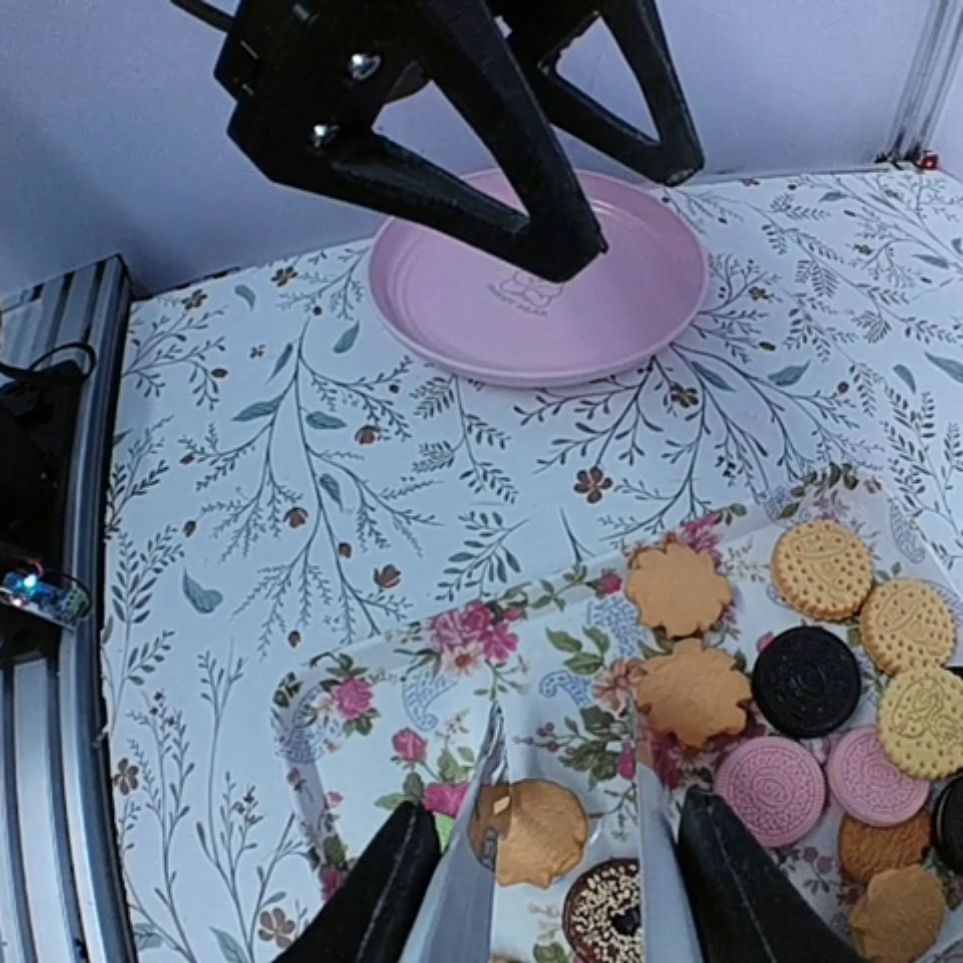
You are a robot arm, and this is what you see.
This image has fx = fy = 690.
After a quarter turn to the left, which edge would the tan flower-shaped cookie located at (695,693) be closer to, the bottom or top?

Top

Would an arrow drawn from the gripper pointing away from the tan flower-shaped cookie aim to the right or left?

Left

